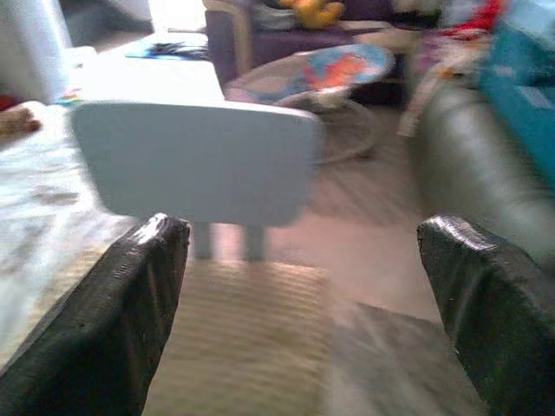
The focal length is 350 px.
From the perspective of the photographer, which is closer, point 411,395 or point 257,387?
point 257,387

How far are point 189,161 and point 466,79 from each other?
913mm

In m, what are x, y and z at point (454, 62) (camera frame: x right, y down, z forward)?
(0.540, -0.432, 1.092)

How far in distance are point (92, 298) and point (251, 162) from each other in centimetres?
46.8

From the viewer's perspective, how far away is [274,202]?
0.557m

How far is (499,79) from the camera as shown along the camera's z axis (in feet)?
2.917

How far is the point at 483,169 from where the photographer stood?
0.813 meters

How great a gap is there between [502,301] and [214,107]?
46.7 centimetres

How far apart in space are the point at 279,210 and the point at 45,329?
0.508 metres

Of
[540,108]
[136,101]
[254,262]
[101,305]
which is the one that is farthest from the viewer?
[540,108]

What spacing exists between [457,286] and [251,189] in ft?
1.555

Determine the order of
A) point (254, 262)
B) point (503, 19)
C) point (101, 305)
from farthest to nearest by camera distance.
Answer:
point (503, 19) → point (254, 262) → point (101, 305)

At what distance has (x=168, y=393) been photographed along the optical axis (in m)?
0.434

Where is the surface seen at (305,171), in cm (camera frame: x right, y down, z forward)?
(4.0, -4.8, 52.5)

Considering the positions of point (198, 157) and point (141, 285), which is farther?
point (198, 157)

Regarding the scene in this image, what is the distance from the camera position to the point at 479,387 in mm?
77

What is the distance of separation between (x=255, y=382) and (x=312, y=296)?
0.535 ft

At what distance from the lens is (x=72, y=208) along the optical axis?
50.19 inches

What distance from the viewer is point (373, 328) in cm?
94.3

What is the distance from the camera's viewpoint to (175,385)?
0.440 m

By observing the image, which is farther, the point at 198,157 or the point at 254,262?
the point at 254,262

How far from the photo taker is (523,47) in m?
0.813

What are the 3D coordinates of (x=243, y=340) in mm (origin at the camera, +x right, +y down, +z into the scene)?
(-49, 188, 489)
